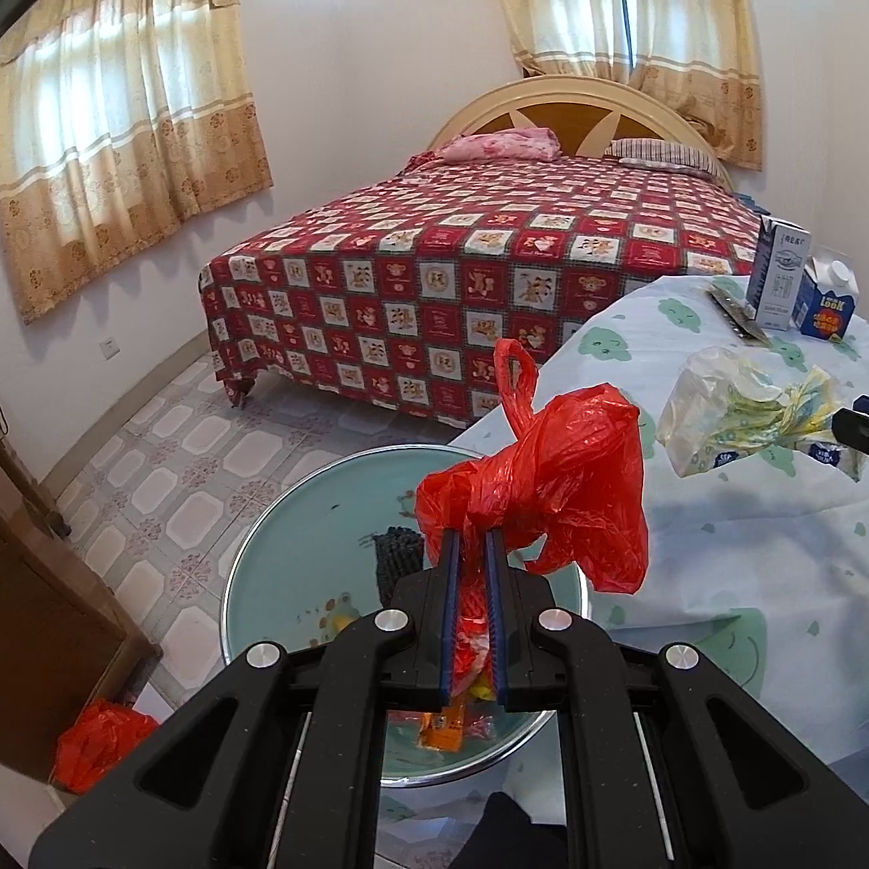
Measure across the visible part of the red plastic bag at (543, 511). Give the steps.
True size ≈ 6.8 cm
Edge pixels: (418, 521), (641, 504)
Size in pixels = √((641 − 418)² + (521 − 504)²) = 224 px
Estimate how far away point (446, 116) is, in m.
2.132
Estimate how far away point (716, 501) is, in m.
0.217
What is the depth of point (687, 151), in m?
1.520
